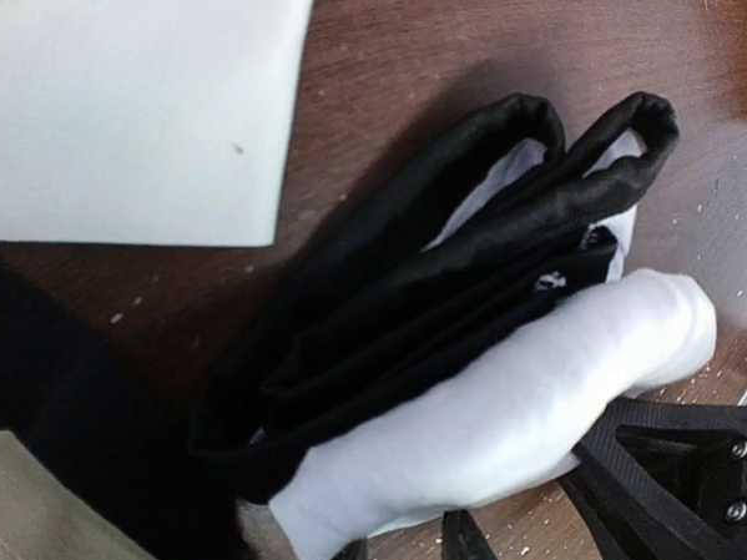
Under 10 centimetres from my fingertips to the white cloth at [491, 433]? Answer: yes
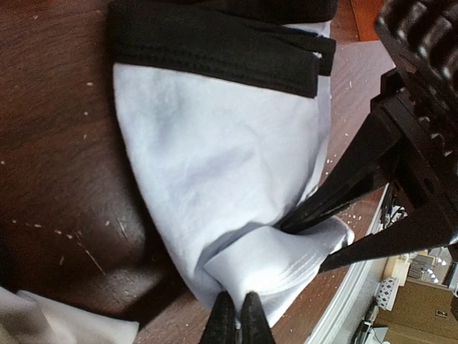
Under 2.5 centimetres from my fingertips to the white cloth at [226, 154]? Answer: no
